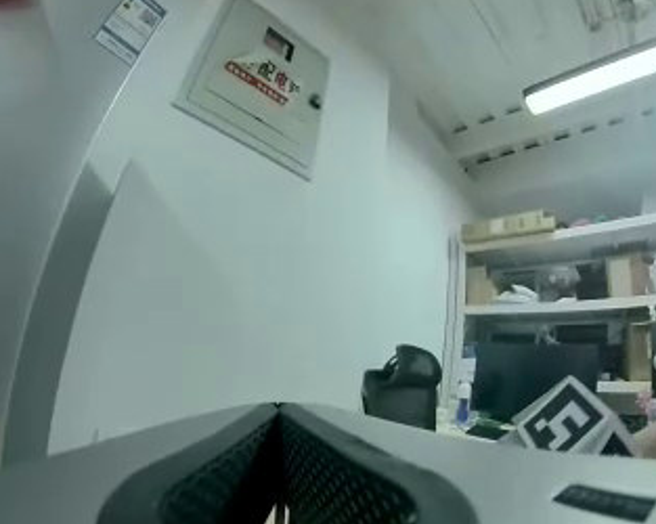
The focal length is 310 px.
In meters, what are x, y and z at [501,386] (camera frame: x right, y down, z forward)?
(0.894, 0.635, 1.504)

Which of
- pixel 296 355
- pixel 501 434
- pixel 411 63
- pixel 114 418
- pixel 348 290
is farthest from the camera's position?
pixel 411 63

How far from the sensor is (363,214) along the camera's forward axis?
115.9cm

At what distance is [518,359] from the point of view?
148.7 cm

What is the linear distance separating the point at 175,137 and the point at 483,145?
241.4 cm

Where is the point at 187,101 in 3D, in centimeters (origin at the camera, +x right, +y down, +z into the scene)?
(-35.0, -41.1, 69.6)

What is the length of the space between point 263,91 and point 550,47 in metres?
1.932

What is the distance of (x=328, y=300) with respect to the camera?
0.995m

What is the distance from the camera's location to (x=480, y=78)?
76.03 inches

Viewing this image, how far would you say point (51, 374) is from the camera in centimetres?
46.2

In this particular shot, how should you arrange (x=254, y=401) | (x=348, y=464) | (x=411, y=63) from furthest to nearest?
(x=411, y=63) > (x=254, y=401) > (x=348, y=464)

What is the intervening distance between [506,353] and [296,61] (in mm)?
1647

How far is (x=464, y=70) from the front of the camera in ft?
6.184

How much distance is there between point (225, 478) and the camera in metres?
0.072

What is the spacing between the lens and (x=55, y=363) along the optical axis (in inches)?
18.55

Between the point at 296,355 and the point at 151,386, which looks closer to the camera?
the point at 151,386

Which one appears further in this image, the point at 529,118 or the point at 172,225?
the point at 529,118

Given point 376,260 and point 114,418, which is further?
point 376,260

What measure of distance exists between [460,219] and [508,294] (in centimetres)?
75.7

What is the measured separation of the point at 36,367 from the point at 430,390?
55.91 inches

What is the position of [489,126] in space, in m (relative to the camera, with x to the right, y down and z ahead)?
(1.320, -1.060, 2.329)

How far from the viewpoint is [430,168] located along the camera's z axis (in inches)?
84.48

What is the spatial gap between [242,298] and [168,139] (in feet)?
1.433
